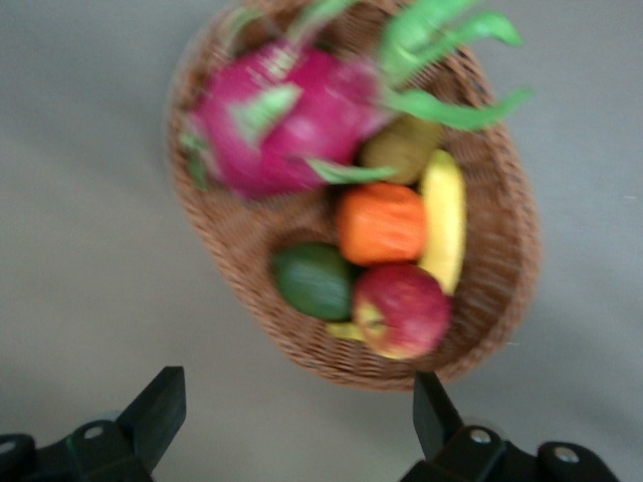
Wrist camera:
Input: To slide the long yellow banana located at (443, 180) to the horizontal centre of the photo, which way should it move, left or right?
Output: left
Input: On which side should I place a label so it sits over the long yellow banana, right or left?
Output: right
